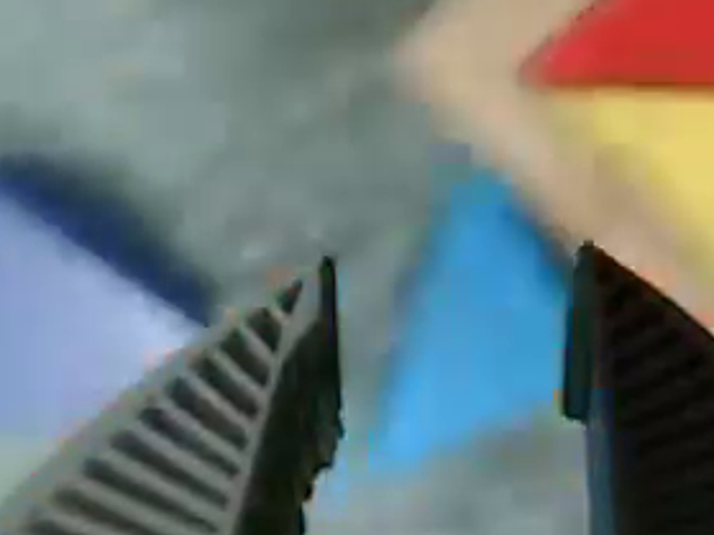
- the spot at column 490, row 170 range from camera (cm): 13.0
- depth to the spot at column 500, row 436 (cm): 15.8
- the spot at column 131, row 95 range from camera (cm): 13.7
- est. distance the spot at column 490, row 170 to the spot at column 413, row 331 (cm): 2.1
- depth of the spot at column 52, row 318 (cm): 14.1
- additional distance the spot at column 451, row 180 beyond the spot at column 328, row 349 (cm): 2.1
